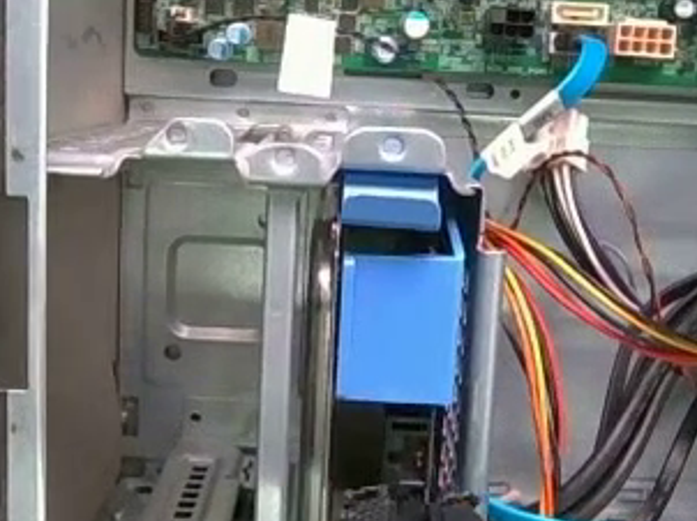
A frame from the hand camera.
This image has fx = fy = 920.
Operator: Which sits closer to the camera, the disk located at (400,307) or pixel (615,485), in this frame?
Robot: The disk located at (400,307).
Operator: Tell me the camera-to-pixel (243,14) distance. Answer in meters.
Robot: 0.283 metres.
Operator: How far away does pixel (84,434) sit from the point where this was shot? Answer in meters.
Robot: 0.268 metres.
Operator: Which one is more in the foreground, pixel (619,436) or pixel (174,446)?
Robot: Pixel (619,436).
